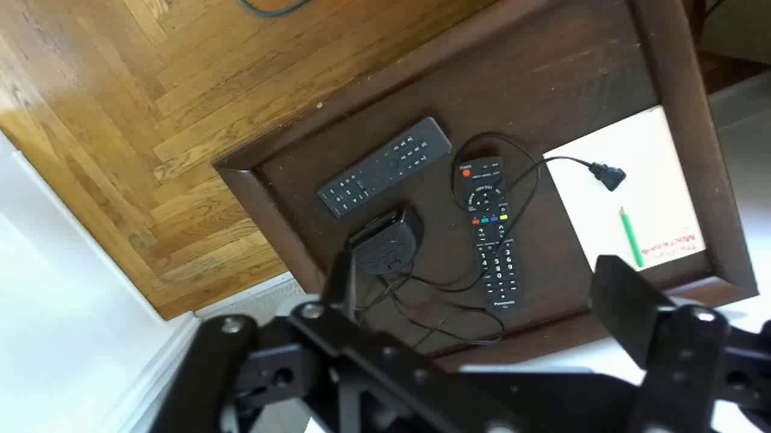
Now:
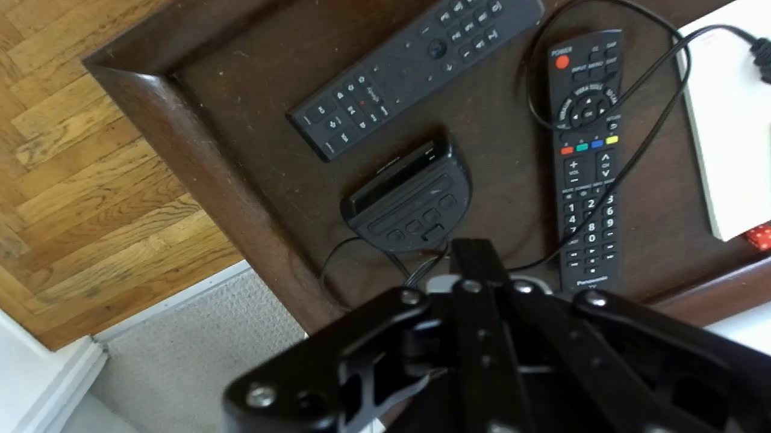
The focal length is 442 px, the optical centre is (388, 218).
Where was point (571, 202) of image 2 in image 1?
[482, 252]
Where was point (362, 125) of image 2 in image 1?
[354, 200]
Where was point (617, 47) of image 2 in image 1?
[499, 166]
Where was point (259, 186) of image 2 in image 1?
[299, 228]
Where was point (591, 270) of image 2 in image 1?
[502, 296]
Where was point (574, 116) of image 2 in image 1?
[477, 203]
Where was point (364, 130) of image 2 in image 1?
[356, 203]
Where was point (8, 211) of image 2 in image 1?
[145, 213]
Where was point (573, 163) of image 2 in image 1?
[481, 229]
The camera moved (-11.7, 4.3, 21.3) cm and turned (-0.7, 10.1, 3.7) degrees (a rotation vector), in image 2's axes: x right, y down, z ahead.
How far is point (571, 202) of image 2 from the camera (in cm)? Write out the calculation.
Same point in image 1: (482, 252)
Lens distortion: small
Corrected for the turn = (482, 252) rotated by (0.7, -10.1, -3.7) degrees = (404, 242)
Shift in x = 404 - 571 = -167 px
Pixels from centre = 404 - 388 = 16 px
Depth = (focal length * move right - pixels from centre * move ahead) / shift = (442 * (-11.7) - 16 * 21.3) / (-167) = (-5171.4 - 340.8) / (-167) = -5512.2 / (-167) = 33.0 cm
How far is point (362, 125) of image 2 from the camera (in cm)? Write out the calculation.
Same point in image 1: (354, 200)
Lens distortion: small
Corrected for the turn = (354, 200) rotated by (0.7, -10.1, -3.7) degrees = (272, 199)
Shift in x = 272 - 362 = -90 px
Pixels from centre = 272 - 388 = -116 px
Depth = (focal length * move right - pixels from centre * move ahead) / shift = (442 * (-11.7) - (-116) * 21.3) / (-90) = (-5171.4 - (-2470.8)) / (-90) = -2700.6 / (-90) = 30.0 cm
